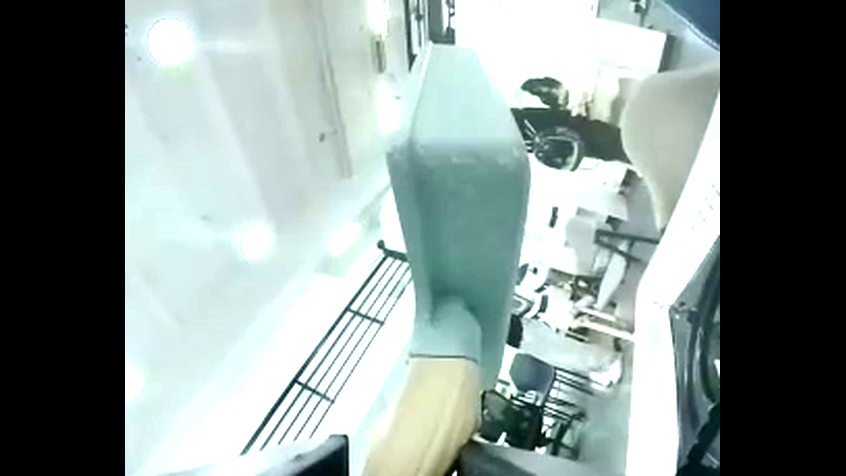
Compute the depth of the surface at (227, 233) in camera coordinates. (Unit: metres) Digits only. 4.95
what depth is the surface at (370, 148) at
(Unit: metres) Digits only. 8.64
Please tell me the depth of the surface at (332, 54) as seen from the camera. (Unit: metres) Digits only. 6.40
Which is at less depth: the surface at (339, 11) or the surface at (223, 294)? surface at (223, 294)
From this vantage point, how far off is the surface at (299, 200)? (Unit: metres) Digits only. 6.63
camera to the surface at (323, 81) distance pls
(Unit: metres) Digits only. 6.48
